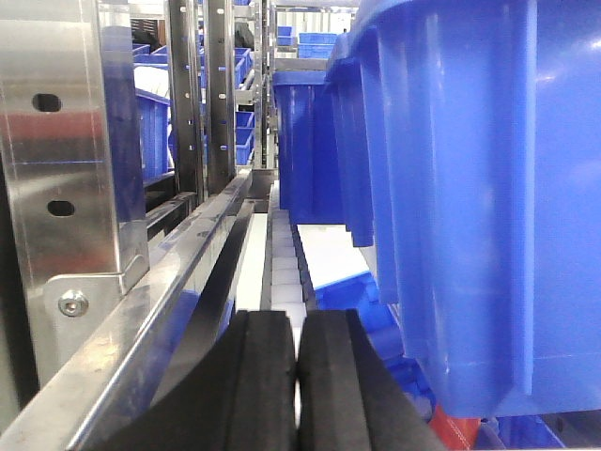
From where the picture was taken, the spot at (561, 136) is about 0.169 m away.
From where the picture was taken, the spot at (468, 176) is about 0.172 m away.
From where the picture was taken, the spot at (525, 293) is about 0.171 m away.
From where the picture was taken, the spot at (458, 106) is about 0.166 m away.
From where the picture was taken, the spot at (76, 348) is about 0.250 m away.
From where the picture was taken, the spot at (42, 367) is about 0.254 m away.
